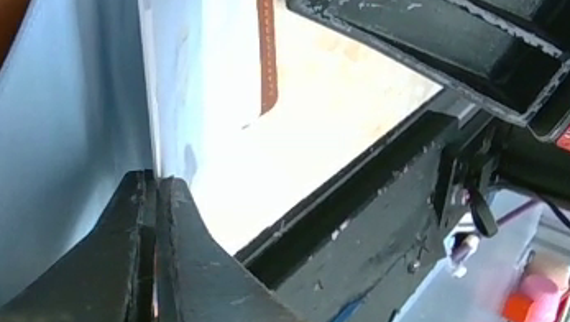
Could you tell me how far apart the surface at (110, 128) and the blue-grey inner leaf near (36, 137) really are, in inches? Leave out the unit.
0.7
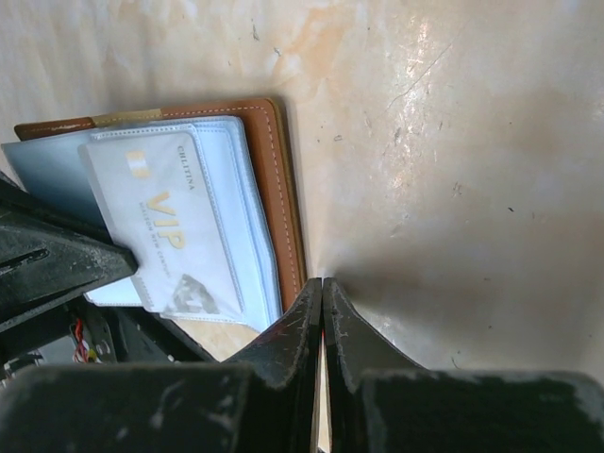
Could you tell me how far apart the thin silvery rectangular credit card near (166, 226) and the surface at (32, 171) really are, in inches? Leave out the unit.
2.8
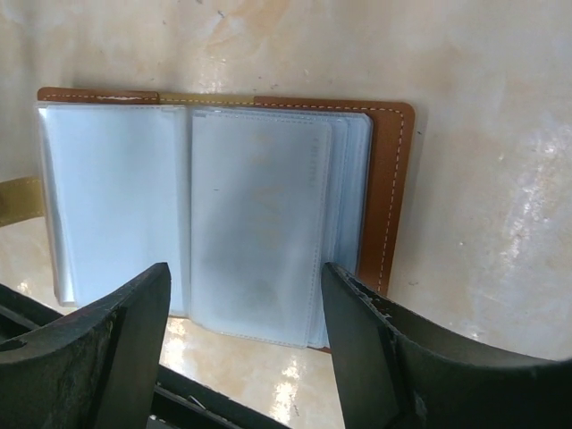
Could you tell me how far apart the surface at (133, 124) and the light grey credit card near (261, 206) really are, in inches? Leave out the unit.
2.4
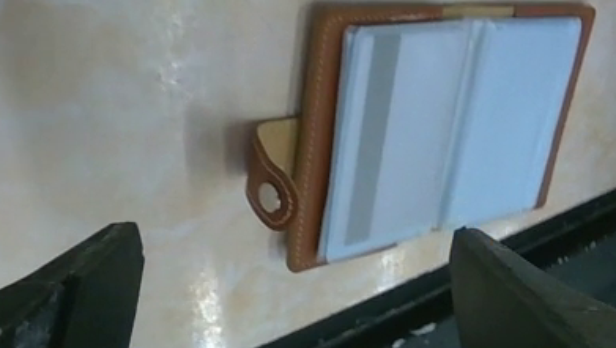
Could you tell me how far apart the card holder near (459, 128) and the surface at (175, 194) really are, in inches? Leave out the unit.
4.9
